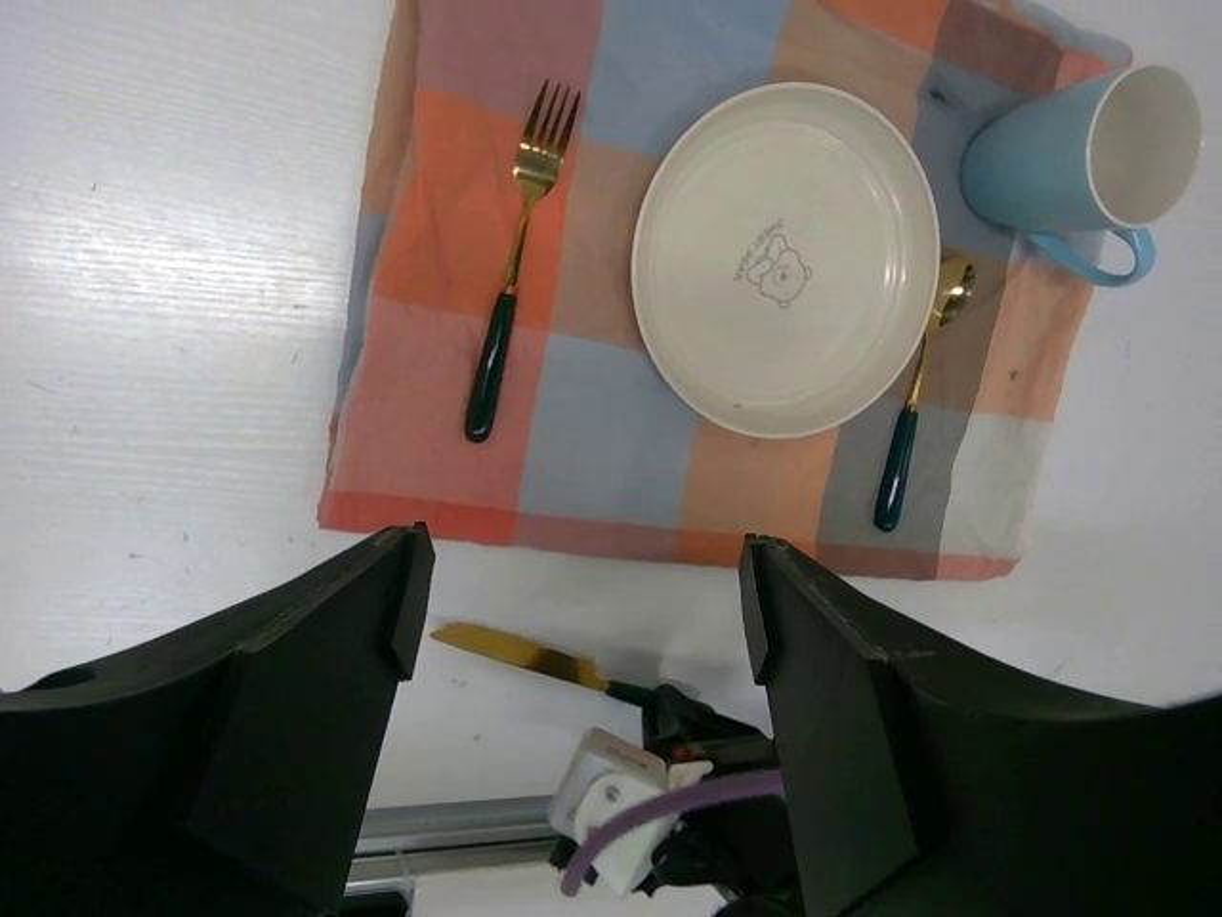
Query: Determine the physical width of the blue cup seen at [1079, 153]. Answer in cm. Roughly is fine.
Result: Roughly 11 centimetres
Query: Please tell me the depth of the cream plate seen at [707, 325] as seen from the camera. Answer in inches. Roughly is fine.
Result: Roughly 17 inches
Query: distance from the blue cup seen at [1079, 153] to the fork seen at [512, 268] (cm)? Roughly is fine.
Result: Roughly 30 centimetres
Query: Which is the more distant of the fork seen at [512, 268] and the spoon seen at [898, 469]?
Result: The spoon
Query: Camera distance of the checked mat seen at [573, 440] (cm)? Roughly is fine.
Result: Roughly 44 centimetres
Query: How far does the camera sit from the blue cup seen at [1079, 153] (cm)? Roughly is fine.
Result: Roughly 38 centimetres
